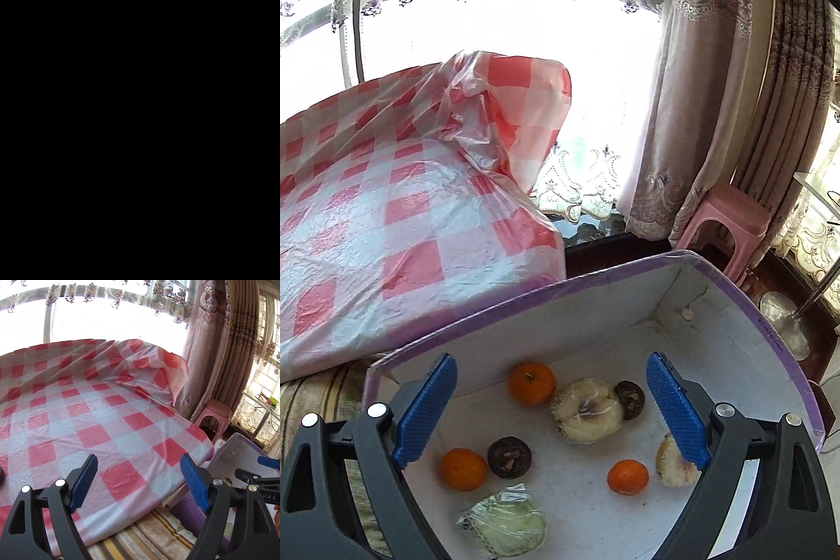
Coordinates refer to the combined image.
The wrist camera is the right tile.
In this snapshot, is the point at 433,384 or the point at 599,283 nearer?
the point at 433,384

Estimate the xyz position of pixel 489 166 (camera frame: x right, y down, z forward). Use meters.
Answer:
(-0.084, -0.138, 0.293)

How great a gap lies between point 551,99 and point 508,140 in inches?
3.29

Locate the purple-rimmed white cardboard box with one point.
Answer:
(778, 344)

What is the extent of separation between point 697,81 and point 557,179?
0.677 meters

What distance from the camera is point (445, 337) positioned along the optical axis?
16.8 centimetres

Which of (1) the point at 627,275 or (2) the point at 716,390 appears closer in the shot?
(1) the point at 627,275

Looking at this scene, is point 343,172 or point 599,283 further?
point 343,172

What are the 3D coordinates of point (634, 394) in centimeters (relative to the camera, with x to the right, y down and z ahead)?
(7.3, 11.1, 23.4)

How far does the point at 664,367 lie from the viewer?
98 mm

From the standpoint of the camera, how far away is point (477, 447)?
0.207 metres

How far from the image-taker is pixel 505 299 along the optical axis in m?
0.195

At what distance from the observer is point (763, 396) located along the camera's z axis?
0.189m

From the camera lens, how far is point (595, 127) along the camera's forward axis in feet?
2.861

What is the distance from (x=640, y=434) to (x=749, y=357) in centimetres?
13.5

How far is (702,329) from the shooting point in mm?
258

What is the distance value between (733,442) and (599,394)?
0.595 ft

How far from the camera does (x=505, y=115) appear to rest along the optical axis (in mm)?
292
